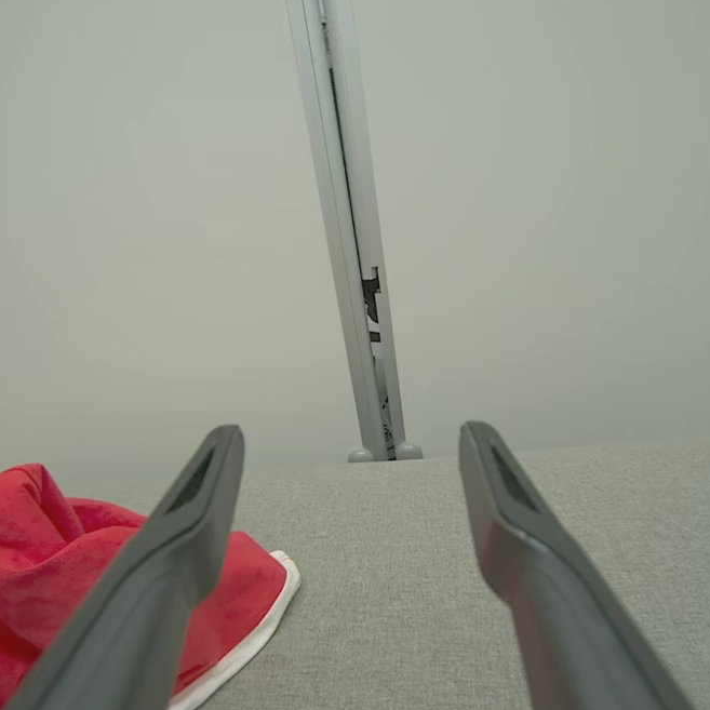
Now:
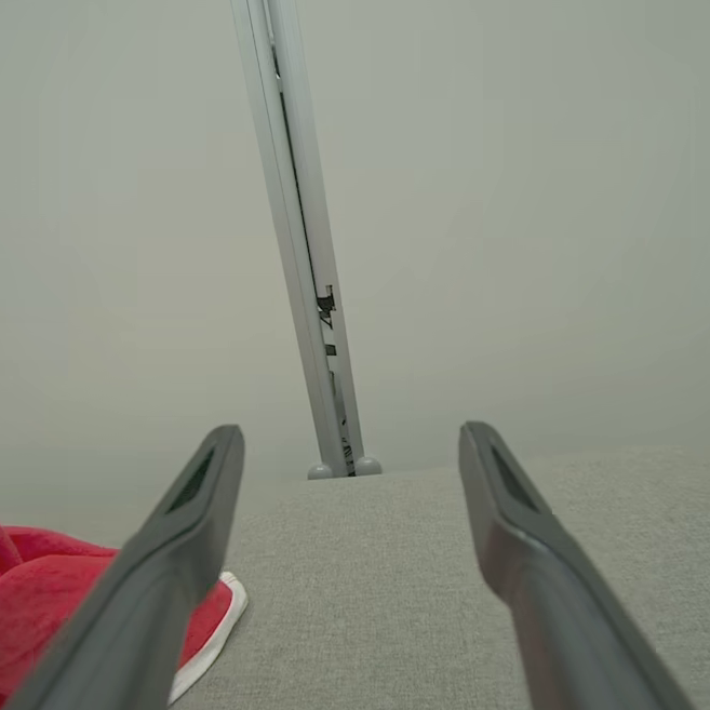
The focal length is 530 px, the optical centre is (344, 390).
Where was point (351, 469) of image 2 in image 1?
[392, 454]
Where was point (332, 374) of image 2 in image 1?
[375, 359]
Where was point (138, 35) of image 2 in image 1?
[187, 12]
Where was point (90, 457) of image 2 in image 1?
[134, 437]
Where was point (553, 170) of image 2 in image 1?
[612, 147]
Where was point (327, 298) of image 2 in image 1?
[373, 281]
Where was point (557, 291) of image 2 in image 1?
[611, 275]
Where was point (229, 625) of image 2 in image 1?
[284, 603]
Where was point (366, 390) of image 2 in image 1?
[409, 375]
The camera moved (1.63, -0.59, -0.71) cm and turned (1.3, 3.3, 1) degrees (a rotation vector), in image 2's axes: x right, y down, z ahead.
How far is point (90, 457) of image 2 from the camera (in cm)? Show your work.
Same point in image 1: (134, 437)
Lens distortion: small
With the camera's turn undone = (134, 437) rotated by (-1.3, -3.3, -1) degrees = (98, 455)
Shift in x = 98 − 90 = 8 px, too small to triangulate
Estimated depth ≈ 80.7 cm
